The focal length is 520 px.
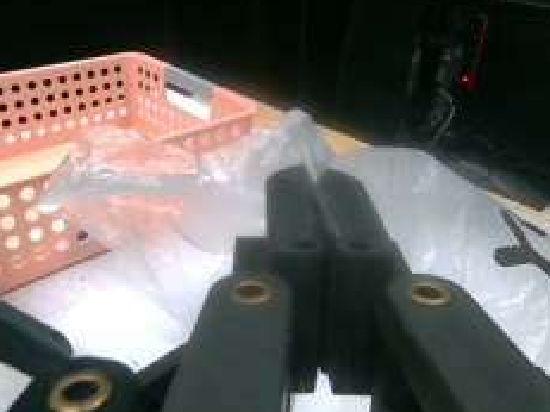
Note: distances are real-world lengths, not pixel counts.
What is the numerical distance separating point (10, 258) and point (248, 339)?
313mm

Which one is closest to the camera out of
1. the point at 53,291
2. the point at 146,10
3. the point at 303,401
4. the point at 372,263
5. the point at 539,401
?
the point at 539,401

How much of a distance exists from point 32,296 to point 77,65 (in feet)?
0.86

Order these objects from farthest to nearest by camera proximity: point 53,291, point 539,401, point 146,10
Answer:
1. point 146,10
2. point 53,291
3. point 539,401

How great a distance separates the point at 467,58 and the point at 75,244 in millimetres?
1888

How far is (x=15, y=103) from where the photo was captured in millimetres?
478

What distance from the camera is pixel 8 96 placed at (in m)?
0.47

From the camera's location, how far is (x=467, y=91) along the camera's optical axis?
195.3cm

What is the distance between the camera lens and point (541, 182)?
1.78 meters

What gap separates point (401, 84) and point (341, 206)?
1.68m

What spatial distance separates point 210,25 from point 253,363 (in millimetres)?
1387

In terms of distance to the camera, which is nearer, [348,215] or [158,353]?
[348,215]

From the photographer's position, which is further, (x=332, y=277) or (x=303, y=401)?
(x=303, y=401)

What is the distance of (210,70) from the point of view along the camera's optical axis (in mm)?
1404

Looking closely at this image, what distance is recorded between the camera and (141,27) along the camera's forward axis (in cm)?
120.6

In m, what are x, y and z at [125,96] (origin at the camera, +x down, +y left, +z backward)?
(-0.118, 0.162, -0.553)

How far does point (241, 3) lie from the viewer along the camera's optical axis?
1383 mm

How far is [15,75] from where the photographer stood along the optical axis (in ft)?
1.54

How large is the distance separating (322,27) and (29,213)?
1.30m

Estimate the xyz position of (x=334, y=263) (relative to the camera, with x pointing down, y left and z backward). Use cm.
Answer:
(0.9, -0.9, -8.1)

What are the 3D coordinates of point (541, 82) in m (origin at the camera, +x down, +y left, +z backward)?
(-0.414, -0.891, -1.725)

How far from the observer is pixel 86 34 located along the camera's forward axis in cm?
110.7

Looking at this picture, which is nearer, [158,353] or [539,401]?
[539,401]
